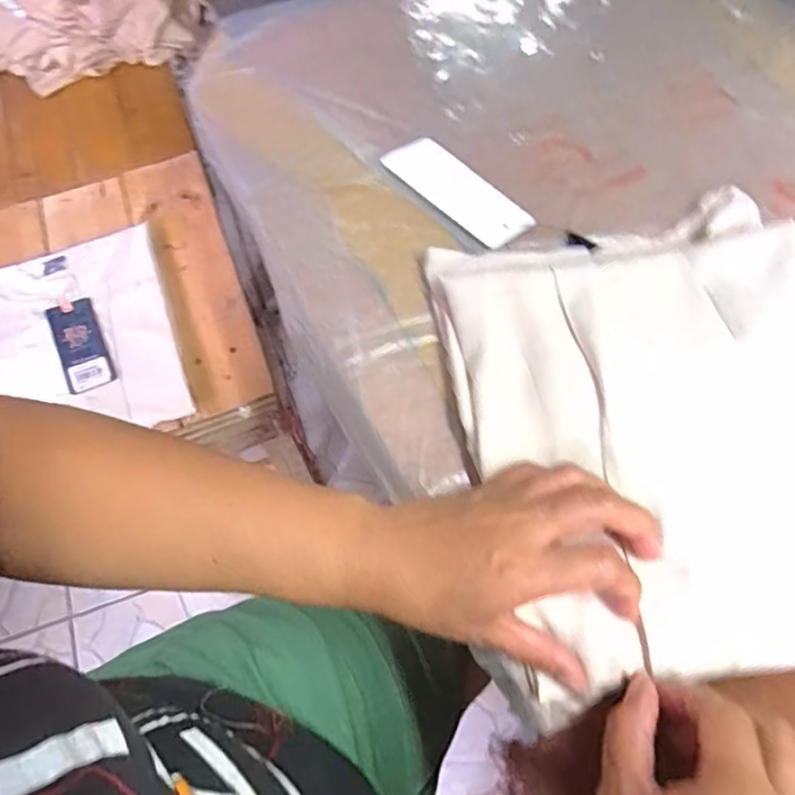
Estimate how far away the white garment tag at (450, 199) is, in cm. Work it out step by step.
Edges: (399, 147), (516, 239)
Physical span ~ 11.0 cm
Span in pixels = sqrt((516 - 399)**2 + (239 - 147)**2) = 149 px
Focal length ~ 610 px
Depth = focal length * physical span / span in pixels = 610 * 11.0 / 149 = 45.0 cm
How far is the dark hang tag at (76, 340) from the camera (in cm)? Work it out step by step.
Edges: (68, 302), (95, 388)
Physical span ~ 9.1 cm
Span in pixels = sqrt((95 - 68)**2 + (388 - 302)**2) = 90 px
Depth = focal length * physical span / span in pixels = 610 * 9.1 / 90 = 61.7 cm
